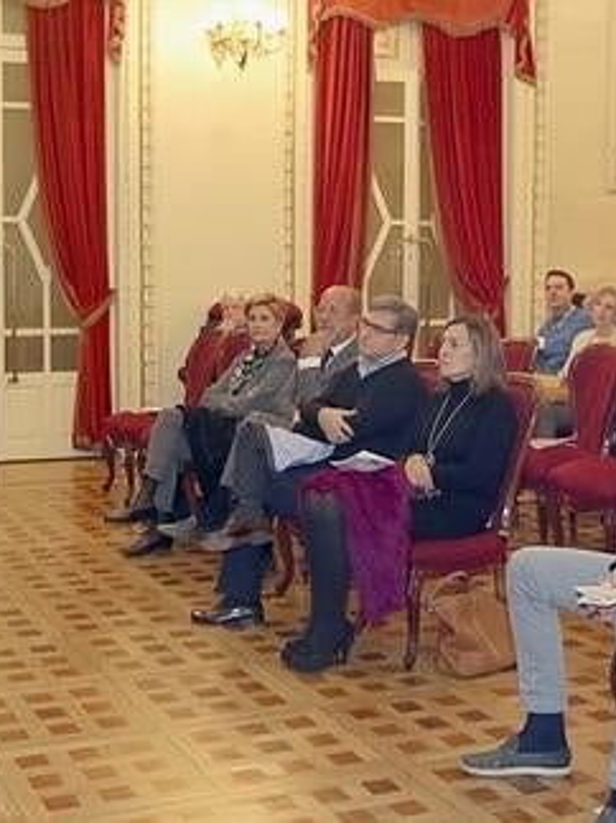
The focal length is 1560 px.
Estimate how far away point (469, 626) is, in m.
5.199
